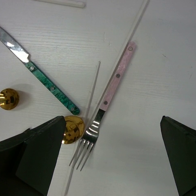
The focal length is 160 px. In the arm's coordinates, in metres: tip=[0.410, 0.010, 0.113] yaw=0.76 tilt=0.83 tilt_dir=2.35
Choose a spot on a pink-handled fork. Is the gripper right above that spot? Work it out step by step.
Pink-handled fork: at (115, 79)
Where the gripper would land: (114, 108)
Offset right in the picture ≈ 0.002 m
Offset up in the picture ≈ 0.045 m
Picture right, in the arm's axes = (cos(yaw), sin(yaw)) = (cos(0.76), sin(0.76)) = (0.725, 0.689)
Picture up, in the arm's axes = (-sin(yaw), cos(yaw)) = (-0.689, 0.725)
Move = offset right × picture right + offset up × picture up = 0.002 × (0.725, 0.689) + 0.045 × (-0.689, 0.725) = (-0.030, 0.034) m
Target = tip + move = (0.410, 0.010) + (-0.030, 0.034) = (0.380, 0.044) m
Length of the move = √((-0.030)² + 0.034²) = 0.045 m
Lined up (within 0.02 m)? 0.045 ≥ 0.02, so no
